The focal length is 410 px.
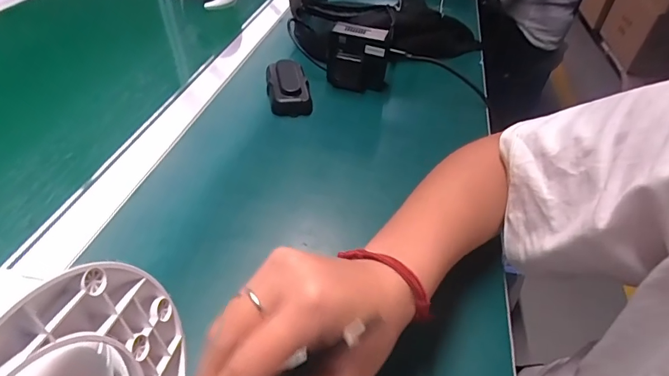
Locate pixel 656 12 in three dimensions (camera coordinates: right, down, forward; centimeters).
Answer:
(154.3, -84.3, 197.0)

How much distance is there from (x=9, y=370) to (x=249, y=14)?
79.6cm

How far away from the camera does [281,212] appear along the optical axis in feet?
1.264

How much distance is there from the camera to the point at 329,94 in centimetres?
55.1

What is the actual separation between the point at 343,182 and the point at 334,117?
10.5 centimetres

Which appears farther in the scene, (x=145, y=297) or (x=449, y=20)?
(x=449, y=20)

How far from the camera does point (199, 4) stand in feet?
2.603

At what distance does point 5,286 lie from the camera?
0.610ft

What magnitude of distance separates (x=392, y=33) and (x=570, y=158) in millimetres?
397

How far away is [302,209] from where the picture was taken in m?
0.394

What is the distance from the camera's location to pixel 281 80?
51.3 cm

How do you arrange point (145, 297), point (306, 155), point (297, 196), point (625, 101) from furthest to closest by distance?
point (306, 155) > point (297, 196) > point (625, 101) > point (145, 297)

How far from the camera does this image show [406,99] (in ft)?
1.761

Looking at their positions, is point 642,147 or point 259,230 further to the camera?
point 259,230

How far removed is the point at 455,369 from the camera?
1.011 feet

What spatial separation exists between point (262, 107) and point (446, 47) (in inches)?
12.90

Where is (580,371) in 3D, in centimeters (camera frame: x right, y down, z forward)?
(17.8, 13.3, 29.7)

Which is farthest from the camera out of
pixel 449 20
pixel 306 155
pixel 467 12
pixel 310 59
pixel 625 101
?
pixel 467 12

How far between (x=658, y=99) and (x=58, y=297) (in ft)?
1.013

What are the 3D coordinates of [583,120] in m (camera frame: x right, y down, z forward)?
(0.166, -0.045, 0.274)

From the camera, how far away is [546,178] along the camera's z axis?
282 mm

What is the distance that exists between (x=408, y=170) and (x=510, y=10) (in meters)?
0.984

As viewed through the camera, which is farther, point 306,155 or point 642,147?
point 306,155
